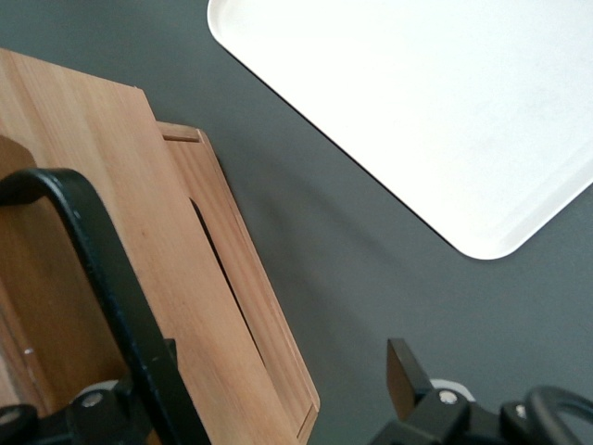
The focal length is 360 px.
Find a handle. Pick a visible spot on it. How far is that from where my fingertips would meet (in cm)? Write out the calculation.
Where the fingertips would meet: at (278, 345), depth ~ 15.5 cm
Handle: at (103, 269), depth ~ 10.8 cm
Ahead = object depth - fingertip depth = 10.8 - 15.5 = -4.7 cm
Right of the fingertips ~ -5.0 cm
Down from the fingertips ~ -3.9 cm
Straight-line distance = sqrt(ahead**2 + right**2 + down**2) = sqrt((-4.7)**2 + (-5.0)**2 + (-3.9)**2) = 7.9 cm
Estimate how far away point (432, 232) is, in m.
0.341
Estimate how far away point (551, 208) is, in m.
0.303
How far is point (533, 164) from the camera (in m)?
0.304
